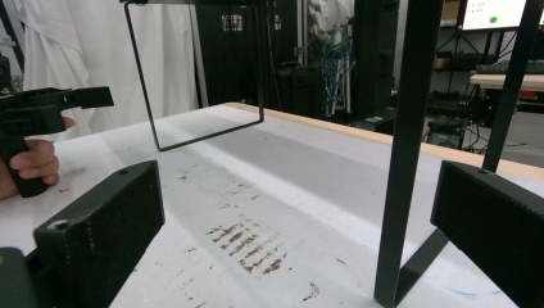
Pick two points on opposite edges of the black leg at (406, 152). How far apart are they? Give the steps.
Actual size ≈ 1.1 cm
Endpoints: (392, 151), (418, 154)
Size in pixels = √((418 − 392)² + (154 − 151)²) = 26 px
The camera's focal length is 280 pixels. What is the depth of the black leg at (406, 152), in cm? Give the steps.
Distance from the camera = focal length × actual size ÷ size in pixels = 280 × 1.1 ÷ 26 = 11.8 cm
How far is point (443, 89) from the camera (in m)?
2.822
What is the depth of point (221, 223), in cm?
24.7
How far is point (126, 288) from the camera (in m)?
0.187
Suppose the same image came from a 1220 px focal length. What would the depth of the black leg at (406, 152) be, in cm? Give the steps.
Distance from the camera = focal length × actual size ÷ size in pixels = 1220 × 1.1 ÷ 26 = 51.6 cm
